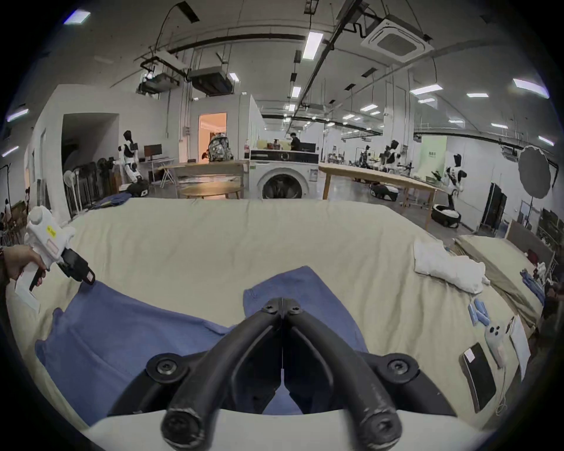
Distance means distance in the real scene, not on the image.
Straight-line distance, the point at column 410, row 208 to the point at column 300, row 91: 6.5 m.
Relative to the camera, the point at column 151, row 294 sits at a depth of 0.3 m.
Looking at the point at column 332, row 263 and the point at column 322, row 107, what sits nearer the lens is the point at column 332, row 263.
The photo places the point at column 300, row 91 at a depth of 5.8 m.
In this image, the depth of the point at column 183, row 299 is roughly 0.3 m.
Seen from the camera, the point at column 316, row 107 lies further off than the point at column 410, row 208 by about 2.9 m.
